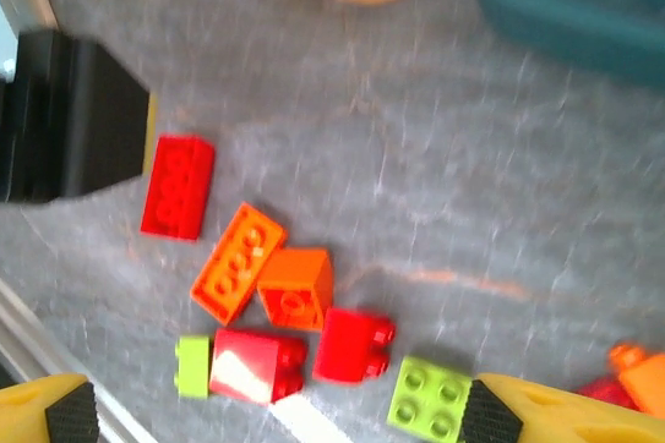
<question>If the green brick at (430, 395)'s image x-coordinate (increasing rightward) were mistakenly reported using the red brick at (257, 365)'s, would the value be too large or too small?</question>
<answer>Too small.</answer>
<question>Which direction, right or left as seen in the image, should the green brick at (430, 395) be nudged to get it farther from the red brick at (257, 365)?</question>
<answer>Right.</answer>
